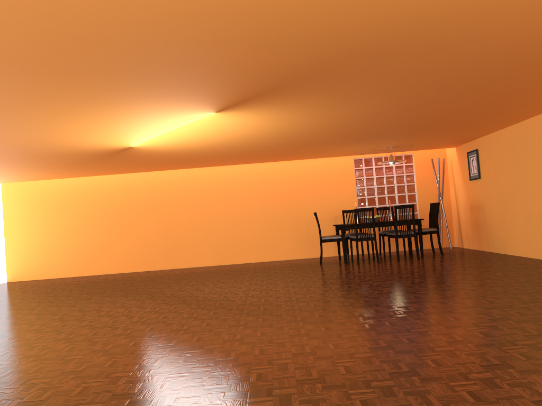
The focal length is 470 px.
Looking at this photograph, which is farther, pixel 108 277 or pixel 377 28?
pixel 108 277

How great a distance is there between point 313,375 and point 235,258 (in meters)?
6.22

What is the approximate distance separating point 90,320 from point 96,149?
223 centimetres

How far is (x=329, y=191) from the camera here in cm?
839

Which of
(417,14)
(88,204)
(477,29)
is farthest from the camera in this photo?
(88,204)

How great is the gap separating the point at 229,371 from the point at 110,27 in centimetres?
177

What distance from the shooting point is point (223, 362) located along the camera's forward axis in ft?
8.22

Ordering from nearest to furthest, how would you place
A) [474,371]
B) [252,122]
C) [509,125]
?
[474,371] → [252,122] → [509,125]

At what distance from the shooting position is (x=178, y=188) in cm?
839

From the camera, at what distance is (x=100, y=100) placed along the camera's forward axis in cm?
346

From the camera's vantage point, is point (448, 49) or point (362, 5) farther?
point (448, 49)

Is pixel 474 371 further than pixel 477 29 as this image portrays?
No

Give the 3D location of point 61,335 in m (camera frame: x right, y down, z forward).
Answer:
(-1.57, 0.99, 3.51)

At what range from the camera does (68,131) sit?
4.41m

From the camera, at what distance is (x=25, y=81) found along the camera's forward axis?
9.55 ft

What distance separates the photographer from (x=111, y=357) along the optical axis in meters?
2.79

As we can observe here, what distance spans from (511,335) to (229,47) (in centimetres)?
222

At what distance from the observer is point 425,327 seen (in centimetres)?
290

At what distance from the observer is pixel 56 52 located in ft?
8.17

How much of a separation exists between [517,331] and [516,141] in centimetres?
411

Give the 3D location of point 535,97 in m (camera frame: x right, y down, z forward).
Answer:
(2.54, -1.02, 4.51)

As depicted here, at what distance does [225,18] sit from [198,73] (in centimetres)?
82

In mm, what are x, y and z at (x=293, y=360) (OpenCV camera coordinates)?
(117, 820, 2445)
